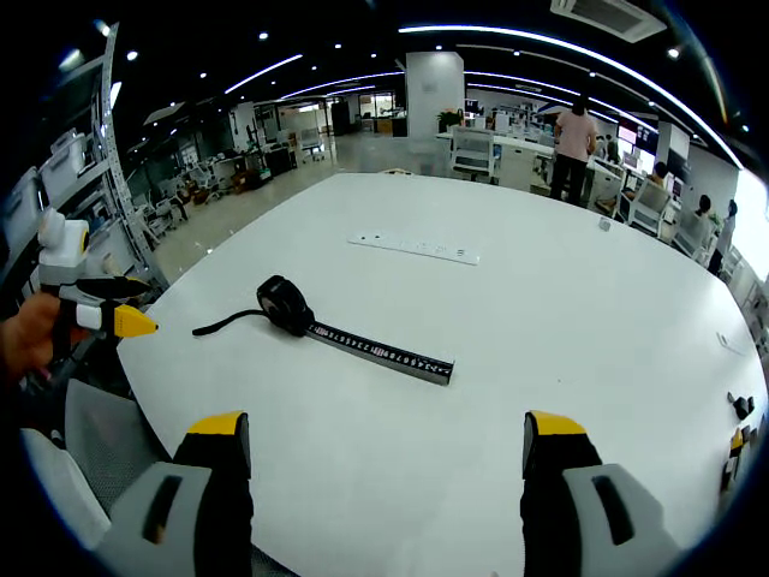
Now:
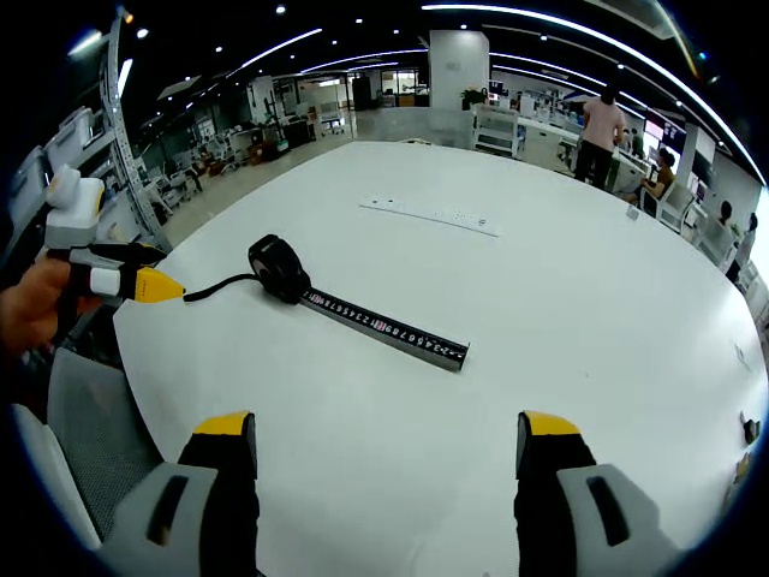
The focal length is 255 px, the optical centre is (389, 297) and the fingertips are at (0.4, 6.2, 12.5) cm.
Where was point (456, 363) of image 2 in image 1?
[444, 378]
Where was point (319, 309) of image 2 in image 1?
[323, 340]
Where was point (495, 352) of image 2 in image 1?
[478, 367]
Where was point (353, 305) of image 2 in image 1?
[354, 336]
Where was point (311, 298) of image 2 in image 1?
[316, 331]
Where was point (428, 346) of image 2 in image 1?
[420, 366]
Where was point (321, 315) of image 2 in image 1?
[326, 345]
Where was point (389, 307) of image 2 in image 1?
[383, 333]
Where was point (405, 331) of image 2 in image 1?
[400, 354]
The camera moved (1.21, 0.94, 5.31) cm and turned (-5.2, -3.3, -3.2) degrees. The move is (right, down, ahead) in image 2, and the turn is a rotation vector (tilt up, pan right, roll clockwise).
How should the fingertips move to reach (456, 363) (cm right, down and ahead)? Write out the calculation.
Same point in image 1: (444, 378)
Lens distortion: small
With the camera's turn undone = (444, 378) rotated by (5.2, 3.3, 3.2) degrees = (454, 357)
Disparity in y = 357 - 363 = -6 px, too small to triangulate
Estimated depth ≈ 24.7 cm
Right of the camera ≈ 6.8 cm
Down from the camera ≈ 6.6 cm
Offset = (right, down, depth) - fingertips = (6.8, 6.6, 24.7) - (0.4, 6.2, 12.5) = (6.4, 0.4, 12.2) cm
Between the fingers? no
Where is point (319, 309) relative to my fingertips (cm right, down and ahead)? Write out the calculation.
Same point in image 1: (323, 340)
Lens distortion: small
With the camera's turn undone = (323, 340) rotated by (5.2, 3.3, 3.2) degrees = (337, 313)
Disparity in x = 337 - 319 = 18 px
Pixels from centre = 337 - 389 = -52 px
Depth = (focal length · move right - pixels from centre · move ahead) / disparity = (255 · 1.21 - (-52) · 5.31) / 18 = (308.55 - (-276.12)) / 18 = 584.67 / 18 = 32.5 cm
Right of the camera ≈ -9.2 cm
Down from the camera ≈ 1.5 cm
Offset = (right, down, depth) - fingertips = (-9.2, 1.5, 32.5) - (0.4, 6.2, 12.5) = (-9.6, -4.7, 20.0) cm
Between the fingers? no
